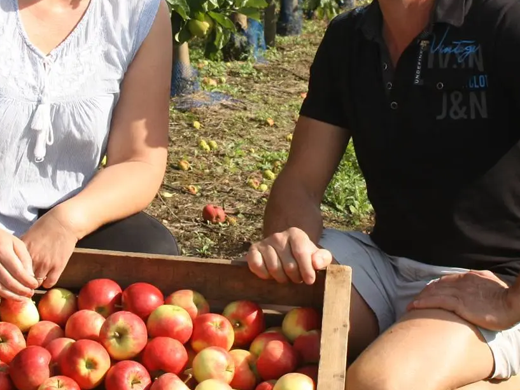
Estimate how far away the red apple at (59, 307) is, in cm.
217.6
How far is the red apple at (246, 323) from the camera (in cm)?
219.7
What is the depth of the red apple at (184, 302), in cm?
218.9
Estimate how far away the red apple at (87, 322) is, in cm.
208.8
